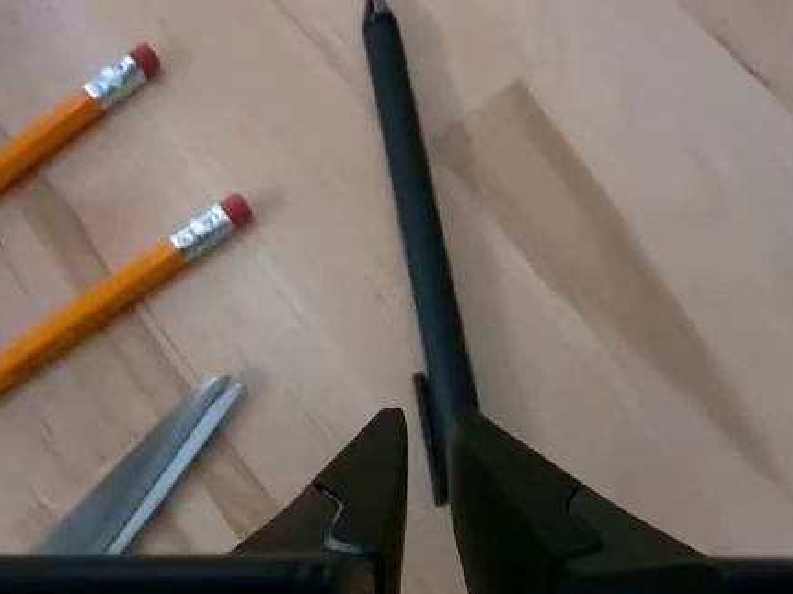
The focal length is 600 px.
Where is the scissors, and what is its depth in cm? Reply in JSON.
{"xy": [98, 530], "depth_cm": 12.8}
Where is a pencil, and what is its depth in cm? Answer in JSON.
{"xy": [81, 319], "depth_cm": 13.7}
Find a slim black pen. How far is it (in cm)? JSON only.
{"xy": [446, 392], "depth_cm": 13.2}
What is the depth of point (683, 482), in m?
0.13
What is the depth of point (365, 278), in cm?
14.2
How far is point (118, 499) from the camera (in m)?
0.13
